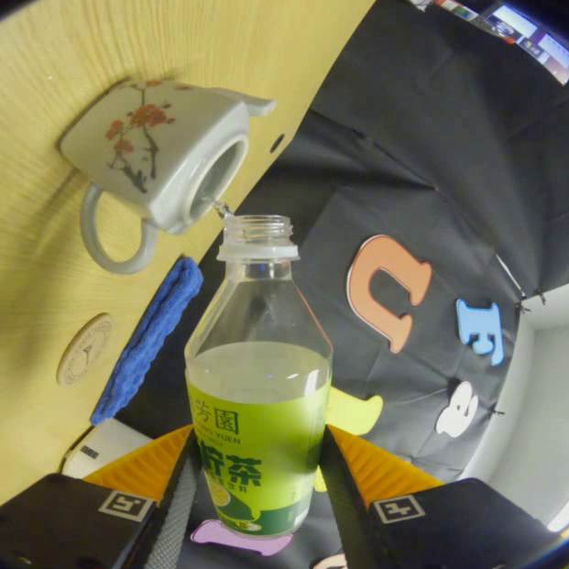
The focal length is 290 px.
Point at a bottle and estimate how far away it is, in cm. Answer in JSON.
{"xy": [257, 346], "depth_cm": 10.5}
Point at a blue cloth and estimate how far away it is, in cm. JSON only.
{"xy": [184, 278], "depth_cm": 49.6}
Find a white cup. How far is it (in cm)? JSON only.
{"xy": [156, 145], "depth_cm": 8.7}
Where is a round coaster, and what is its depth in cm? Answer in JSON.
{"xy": [91, 340], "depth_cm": 26.6}
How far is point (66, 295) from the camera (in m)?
0.19
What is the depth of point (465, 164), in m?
0.76
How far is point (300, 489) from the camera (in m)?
0.11
